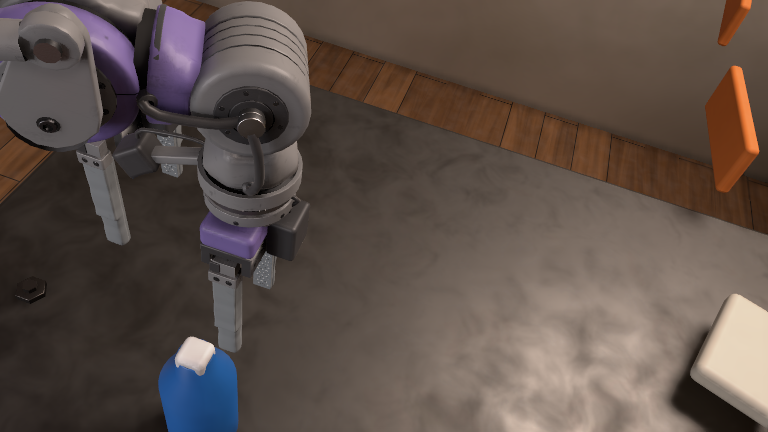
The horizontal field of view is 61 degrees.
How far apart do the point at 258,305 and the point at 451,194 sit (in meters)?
0.332

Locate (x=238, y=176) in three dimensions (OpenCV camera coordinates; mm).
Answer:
(-90, -24, 404)

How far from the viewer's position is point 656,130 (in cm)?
223.1

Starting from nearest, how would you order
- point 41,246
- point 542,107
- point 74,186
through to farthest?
point 41,246, point 74,186, point 542,107

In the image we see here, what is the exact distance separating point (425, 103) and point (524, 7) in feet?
1.452

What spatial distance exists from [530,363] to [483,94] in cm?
166.5

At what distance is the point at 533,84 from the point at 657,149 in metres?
0.489

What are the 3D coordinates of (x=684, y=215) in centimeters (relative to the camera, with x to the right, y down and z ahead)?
(45.9, -0.1, 100.1)

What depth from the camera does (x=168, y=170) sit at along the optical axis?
24.60 inches

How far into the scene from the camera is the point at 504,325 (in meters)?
0.817

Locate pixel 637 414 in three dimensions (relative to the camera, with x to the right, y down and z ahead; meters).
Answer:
(0.296, 0.231, 0.764)

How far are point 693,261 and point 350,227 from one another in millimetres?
495

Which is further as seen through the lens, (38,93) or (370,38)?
(370,38)

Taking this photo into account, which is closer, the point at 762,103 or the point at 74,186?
the point at 74,186

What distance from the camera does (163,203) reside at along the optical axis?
86.1cm

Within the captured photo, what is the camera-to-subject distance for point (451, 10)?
2.152 meters

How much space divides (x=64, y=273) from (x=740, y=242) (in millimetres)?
934

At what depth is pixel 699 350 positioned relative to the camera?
2.749 feet

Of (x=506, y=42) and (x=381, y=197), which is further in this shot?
(x=506, y=42)

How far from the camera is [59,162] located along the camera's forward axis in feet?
2.886

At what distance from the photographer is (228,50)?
0.355 m

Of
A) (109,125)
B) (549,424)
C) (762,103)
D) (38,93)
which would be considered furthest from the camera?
(762,103)

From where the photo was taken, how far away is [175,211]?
0.855m
